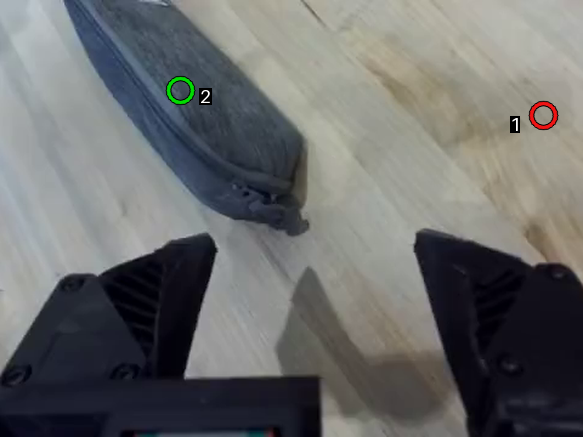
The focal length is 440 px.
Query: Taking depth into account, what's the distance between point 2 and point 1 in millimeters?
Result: 214mm
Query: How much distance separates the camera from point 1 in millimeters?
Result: 259mm
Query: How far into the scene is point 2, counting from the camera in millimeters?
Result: 252mm
